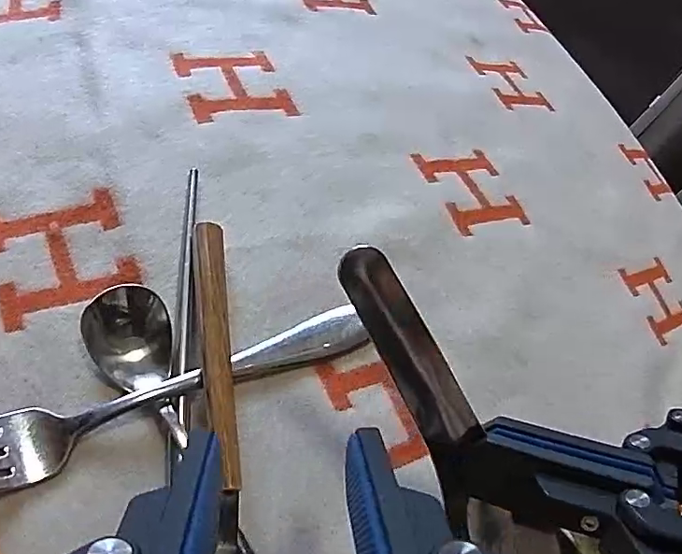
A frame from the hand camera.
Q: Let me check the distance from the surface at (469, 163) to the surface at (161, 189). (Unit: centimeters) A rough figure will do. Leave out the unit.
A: 14
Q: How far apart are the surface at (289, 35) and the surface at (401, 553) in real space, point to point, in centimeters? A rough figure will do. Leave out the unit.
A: 25
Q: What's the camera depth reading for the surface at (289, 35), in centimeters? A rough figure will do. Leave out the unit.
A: 27
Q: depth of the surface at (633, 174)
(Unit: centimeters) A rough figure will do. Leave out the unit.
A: 32
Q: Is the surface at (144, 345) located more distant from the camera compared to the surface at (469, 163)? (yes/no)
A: No
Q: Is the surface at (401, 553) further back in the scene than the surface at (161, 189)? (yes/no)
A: No
